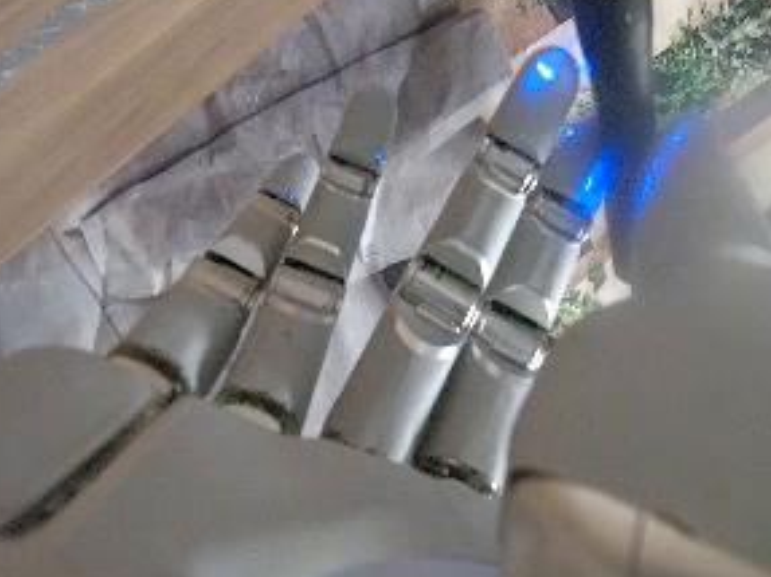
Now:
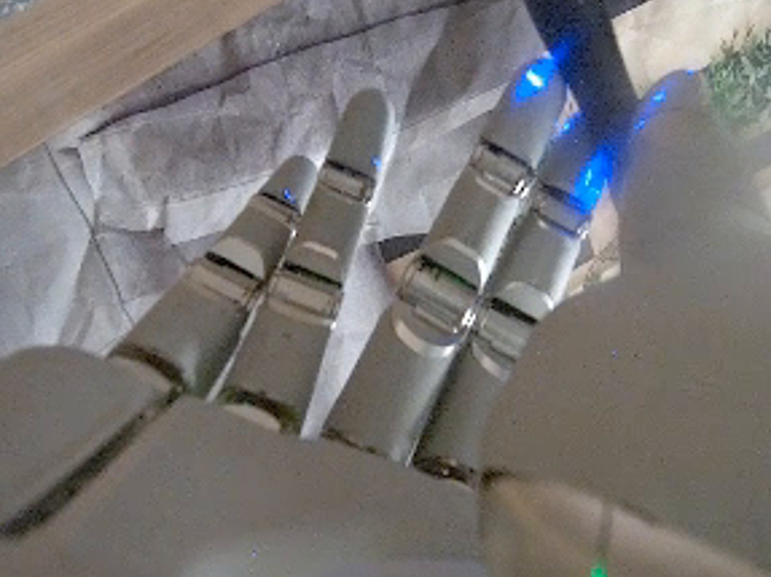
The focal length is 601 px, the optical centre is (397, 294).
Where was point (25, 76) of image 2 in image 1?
[21, 152]
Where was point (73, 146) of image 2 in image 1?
[76, 227]
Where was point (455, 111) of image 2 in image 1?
[434, 131]
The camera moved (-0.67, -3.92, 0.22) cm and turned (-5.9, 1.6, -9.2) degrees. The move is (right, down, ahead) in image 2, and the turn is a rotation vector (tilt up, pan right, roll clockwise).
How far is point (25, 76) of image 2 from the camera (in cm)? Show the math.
Match in image 1: (21, 152)
Lens distortion: small, but non-square pixels can throw off triangulation
Depth by eye ~ 37.0 cm
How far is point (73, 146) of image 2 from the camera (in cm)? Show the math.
Match in image 1: (76, 227)
Lens distortion: small, but non-square pixels can throw off triangulation
Depth by eye ~ 53.8 cm
